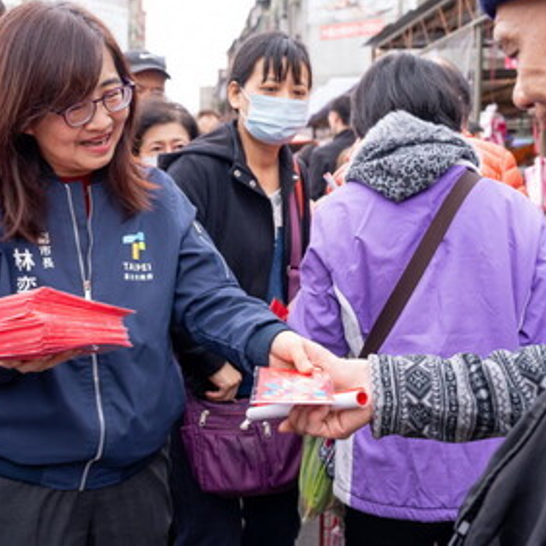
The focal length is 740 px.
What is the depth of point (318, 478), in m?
2.535
